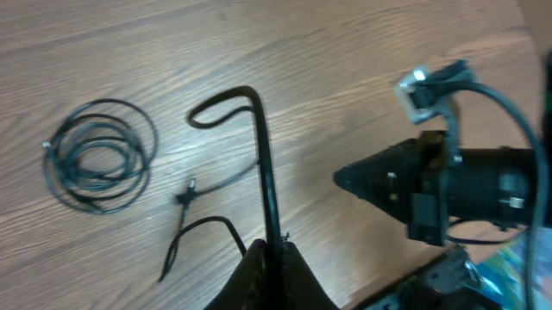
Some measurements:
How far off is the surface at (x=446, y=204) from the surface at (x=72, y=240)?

Roughly 46.5 cm

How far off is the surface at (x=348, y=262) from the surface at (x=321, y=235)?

Roughly 7.1 cm

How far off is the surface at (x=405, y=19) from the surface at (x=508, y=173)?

Roughly 48.5 cm

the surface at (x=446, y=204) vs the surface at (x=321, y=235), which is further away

The surface at (x=321, y=235)

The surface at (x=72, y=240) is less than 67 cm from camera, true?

Yes

